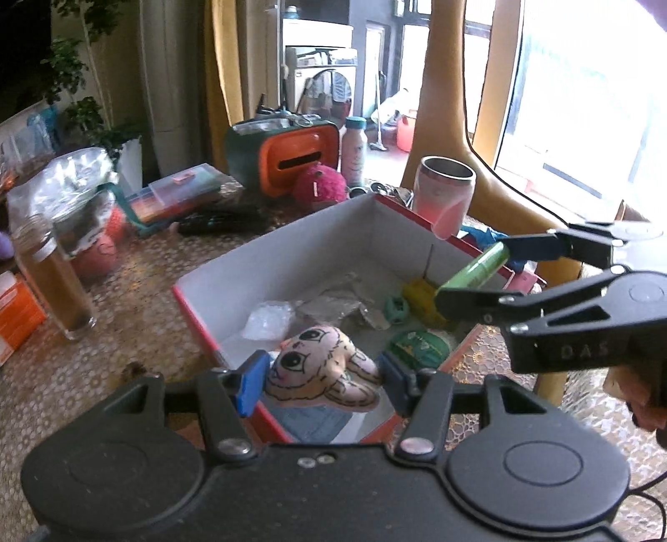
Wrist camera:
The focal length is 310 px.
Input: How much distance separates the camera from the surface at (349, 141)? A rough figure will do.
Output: 568 mm
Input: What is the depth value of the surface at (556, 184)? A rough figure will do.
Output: 1886 mm
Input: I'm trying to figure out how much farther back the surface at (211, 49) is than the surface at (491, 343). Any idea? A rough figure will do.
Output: 717 mm
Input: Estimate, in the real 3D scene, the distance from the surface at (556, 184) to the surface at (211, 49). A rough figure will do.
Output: 2532 mm
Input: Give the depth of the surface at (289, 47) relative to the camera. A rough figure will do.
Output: 1385 mm
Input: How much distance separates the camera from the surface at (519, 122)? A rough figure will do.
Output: 1884 mm
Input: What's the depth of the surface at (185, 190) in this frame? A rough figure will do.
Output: 552 mm
